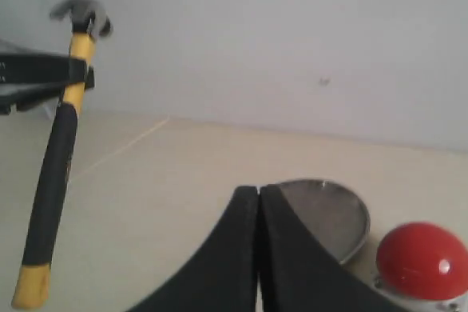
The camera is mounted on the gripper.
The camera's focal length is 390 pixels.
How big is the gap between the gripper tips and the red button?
32.6 cm
